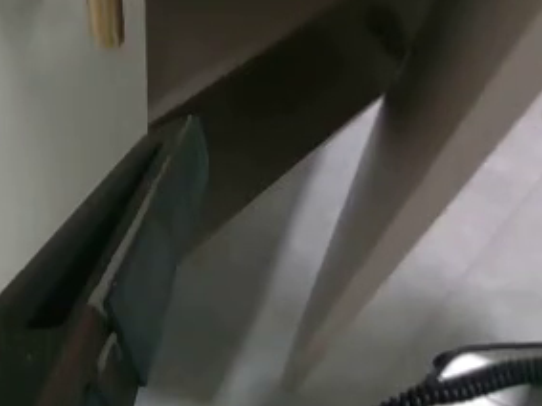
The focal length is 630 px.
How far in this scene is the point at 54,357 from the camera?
0.271 feet

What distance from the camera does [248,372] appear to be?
730 millimetres

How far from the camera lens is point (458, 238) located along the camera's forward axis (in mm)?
855

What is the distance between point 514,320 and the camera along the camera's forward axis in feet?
2.693

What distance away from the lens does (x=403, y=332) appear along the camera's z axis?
78.4cm

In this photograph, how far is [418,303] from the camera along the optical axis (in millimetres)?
805

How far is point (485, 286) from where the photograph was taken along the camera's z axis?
0.832 meters

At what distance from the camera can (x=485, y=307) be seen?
82.0cm

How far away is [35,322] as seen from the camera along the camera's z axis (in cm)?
9.0
